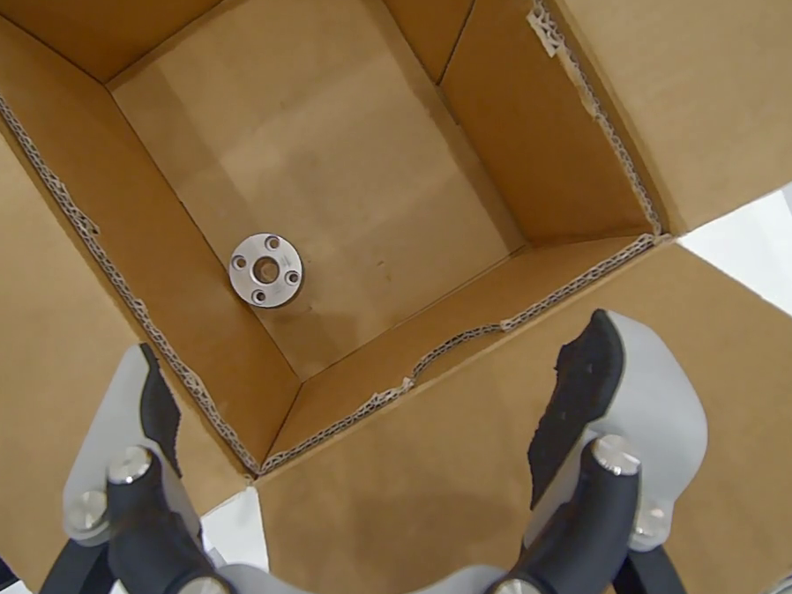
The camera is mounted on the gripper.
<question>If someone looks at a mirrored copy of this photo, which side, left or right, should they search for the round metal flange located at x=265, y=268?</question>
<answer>right</answer>
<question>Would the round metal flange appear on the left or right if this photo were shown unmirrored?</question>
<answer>left</answer>
